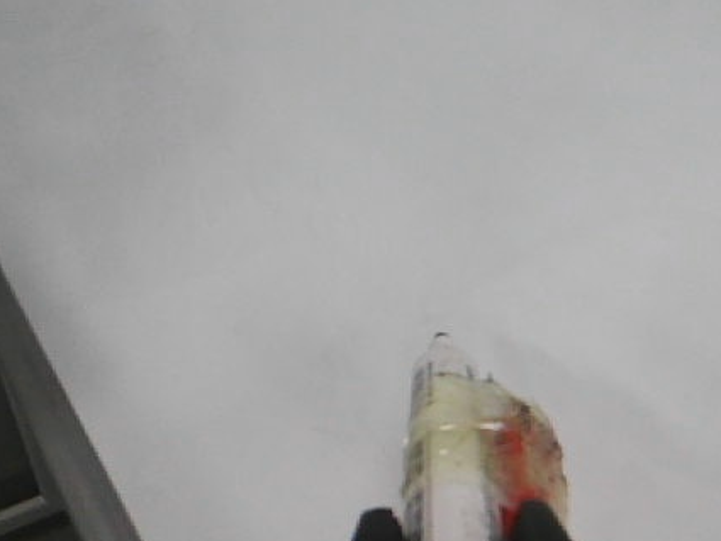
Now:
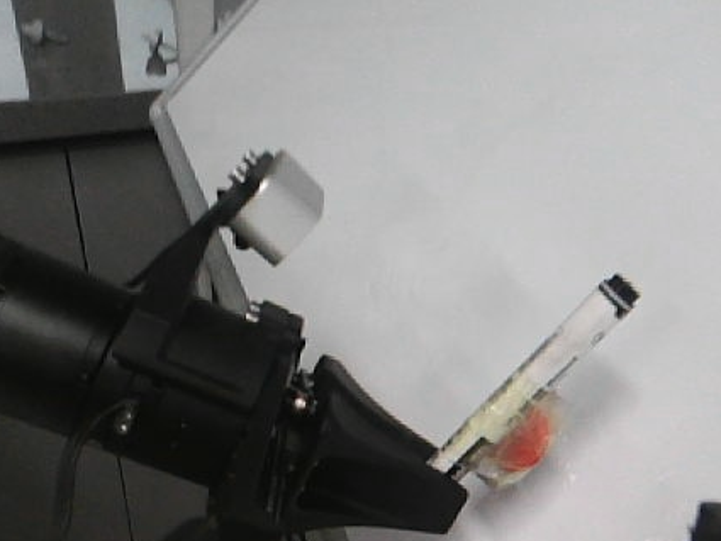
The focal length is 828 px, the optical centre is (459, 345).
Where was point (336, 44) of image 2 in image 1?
out of view
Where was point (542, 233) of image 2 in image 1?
out of view
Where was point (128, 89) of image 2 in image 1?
out of view
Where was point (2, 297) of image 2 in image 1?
moved
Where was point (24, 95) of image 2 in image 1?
out of view
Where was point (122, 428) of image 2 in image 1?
moved
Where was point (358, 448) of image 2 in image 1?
moved
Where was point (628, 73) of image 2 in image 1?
out of view
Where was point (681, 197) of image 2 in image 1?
out of view
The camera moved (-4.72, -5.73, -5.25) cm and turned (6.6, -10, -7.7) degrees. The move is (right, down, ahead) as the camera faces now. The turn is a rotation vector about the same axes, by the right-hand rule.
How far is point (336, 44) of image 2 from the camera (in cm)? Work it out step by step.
In image 1: out of view, so can't triangulate
Estimated depth ≈ 65.2 cm
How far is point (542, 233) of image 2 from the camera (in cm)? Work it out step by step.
In image 1: out of view, so can't triangulate
Estimated depth ≈ 42.6 cm
